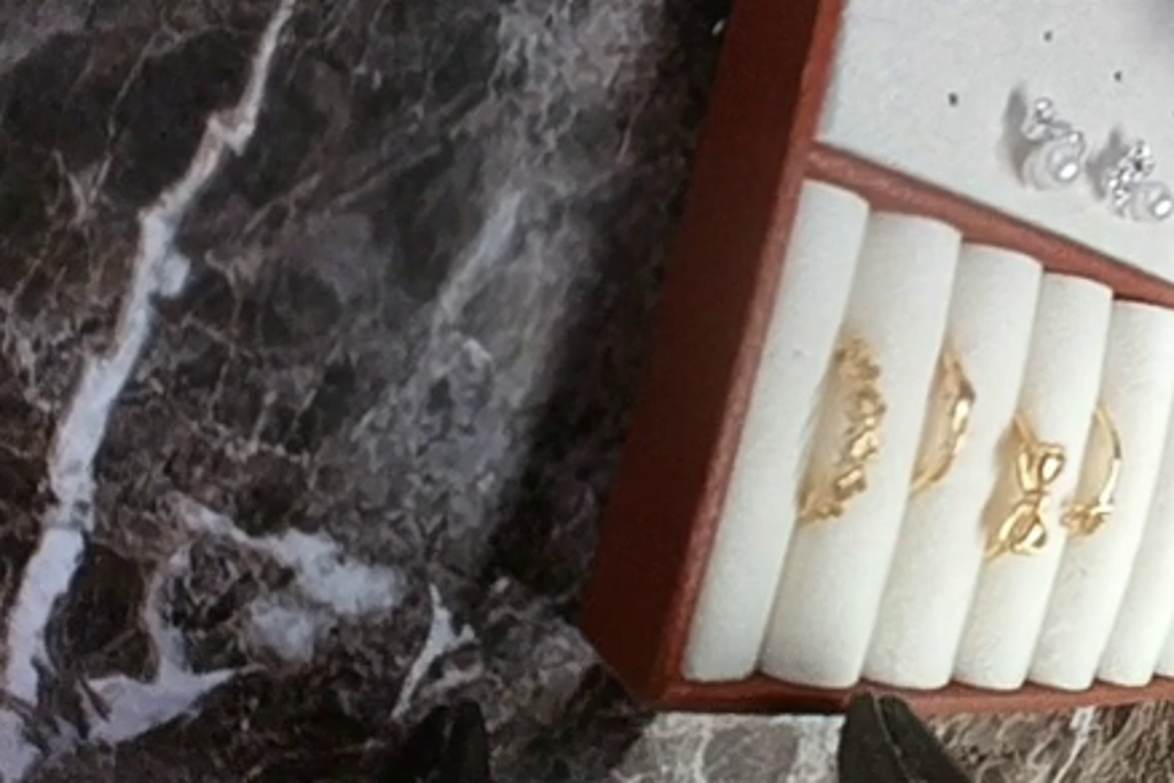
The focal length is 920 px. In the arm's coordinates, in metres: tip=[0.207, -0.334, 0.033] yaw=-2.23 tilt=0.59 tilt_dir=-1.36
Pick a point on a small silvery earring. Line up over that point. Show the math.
Small silvery earring: at (1054, 159)
Going straight down, the gripper lands at: (608, 680)
Error right in the image ≈ 0.052 m
Error up in the image ≈ 0.065 m
Image right, in the arm's axes = (cos(yaw), sin(yaw)) = (cos(-2.23), sin(-2.23)) = (-0.612, -0.790)
Image up, in the arm's axes = (-sin(yaw), cos(yaw)) = (0.790, -0.612)
Move = error right × image right + error up × image up = 0.052 × (-0.612, -0.790) + 0.065 × (0.790, -0.612) = (0.020, -0.081) m
Target = tip + move = (0.207, -0.334) + (0.020, -0.081) = (0.227, -0.415) m
Distance to move = √(0.020² + (-0.081)²) = 0.083 m
Lined up already (within 0.02 m)? 0.083 ≥ 0.02, so no
